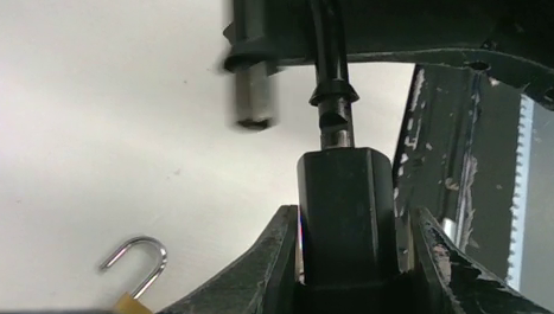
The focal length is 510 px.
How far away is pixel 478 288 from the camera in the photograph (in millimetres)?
83

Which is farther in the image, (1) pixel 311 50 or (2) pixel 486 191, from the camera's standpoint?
(2) pixel 486 191

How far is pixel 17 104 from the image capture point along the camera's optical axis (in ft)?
1.16

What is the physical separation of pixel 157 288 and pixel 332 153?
244 millimetres

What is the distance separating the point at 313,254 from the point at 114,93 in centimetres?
29.1

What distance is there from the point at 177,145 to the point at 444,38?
257 millimetres

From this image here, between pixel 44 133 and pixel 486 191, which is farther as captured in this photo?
pixel 486 191

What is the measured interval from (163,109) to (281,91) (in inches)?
3.55

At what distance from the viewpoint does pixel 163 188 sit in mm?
357

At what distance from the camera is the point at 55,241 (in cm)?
33.0

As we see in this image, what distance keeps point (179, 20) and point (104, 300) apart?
0.685 ft

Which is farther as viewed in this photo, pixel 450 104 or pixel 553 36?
pixel 450 104

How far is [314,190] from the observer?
0.12 metres

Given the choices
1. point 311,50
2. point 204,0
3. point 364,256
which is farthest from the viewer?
point 204,0

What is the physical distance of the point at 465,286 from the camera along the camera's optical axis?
8.4 cm

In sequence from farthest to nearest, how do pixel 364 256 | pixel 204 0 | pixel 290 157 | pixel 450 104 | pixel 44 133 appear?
pixel 450 104 → pixel 204 0 → pixel 290 157 → pixel 44 133 → pixel 364 256

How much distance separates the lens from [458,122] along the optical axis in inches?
17.50

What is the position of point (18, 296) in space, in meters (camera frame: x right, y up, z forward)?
(-0.142, -0.078, 0.314)

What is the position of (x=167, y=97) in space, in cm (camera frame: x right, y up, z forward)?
(-7.5, 4.2, 38.3)

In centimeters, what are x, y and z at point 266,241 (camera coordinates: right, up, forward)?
(-0.2, -1.9, 11.5)

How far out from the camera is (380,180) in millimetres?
119

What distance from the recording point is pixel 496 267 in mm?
398

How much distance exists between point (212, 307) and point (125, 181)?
28.4cm
